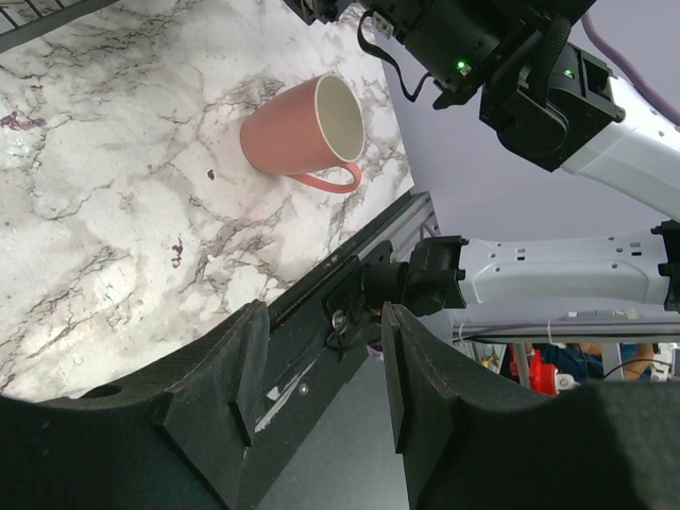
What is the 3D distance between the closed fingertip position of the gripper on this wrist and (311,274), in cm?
34.6

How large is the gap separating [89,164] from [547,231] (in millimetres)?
700

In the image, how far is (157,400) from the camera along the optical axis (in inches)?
2.54

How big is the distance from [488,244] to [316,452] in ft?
0.993

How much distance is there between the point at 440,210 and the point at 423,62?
0.550 metres

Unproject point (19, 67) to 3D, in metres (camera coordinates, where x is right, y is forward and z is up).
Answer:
(-0.205, 0.261, 0.122)

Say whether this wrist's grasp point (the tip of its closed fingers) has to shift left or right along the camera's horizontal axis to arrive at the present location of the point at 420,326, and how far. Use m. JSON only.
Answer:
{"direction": "right", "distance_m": 0.028}

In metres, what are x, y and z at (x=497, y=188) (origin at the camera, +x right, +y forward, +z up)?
(0.276, 0.744, 0.128)

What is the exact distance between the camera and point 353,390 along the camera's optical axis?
1.758 ft

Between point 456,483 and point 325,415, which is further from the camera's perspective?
point 325,415

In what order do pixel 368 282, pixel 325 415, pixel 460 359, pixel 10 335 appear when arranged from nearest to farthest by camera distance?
1. pixel 460 359
2. pixel 10 335
3. pixel 325 415
4. pixel 368 282

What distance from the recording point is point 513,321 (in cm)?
81.8

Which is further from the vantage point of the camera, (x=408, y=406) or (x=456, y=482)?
(x=408, y=406)

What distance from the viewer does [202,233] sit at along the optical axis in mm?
366

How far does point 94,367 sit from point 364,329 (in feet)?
1.125

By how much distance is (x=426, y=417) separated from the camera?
75mm

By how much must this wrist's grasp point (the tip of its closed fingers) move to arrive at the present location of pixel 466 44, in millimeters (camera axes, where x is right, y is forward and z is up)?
(85, 112, 155)

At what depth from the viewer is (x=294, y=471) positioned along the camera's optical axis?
17.00 inches

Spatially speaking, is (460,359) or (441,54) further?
(441,54)

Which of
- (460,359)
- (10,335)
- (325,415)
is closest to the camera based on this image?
(460,359)

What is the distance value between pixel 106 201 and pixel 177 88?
0.411 feet

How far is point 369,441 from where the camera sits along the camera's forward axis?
0.554 meters

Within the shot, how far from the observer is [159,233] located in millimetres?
332

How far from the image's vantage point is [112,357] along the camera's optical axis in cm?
29.1

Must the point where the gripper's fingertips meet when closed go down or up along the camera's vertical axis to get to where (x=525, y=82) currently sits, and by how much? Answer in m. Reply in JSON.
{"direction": "up", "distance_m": 0.133}

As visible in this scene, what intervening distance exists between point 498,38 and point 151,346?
0.325 metres

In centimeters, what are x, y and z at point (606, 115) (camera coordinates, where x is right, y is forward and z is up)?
(17.1, 26.9, 9.5)
